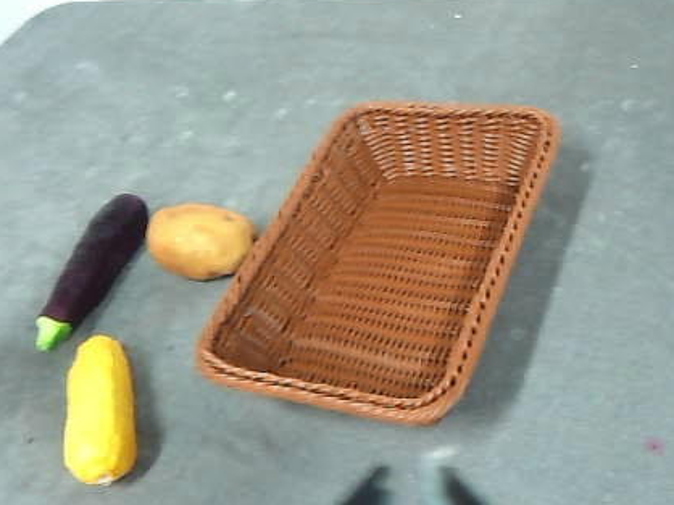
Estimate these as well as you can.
Query: Tell me the distance from the viewpoint to the basket at pixel (392, 260). Give it in mm. Roughly is fine.
Result: 566
Query: Relative to the gripper, how far over to the left or right is the basket at pixel (392, 260) (mm)? Roughly is fine.
Result: 21 to the left
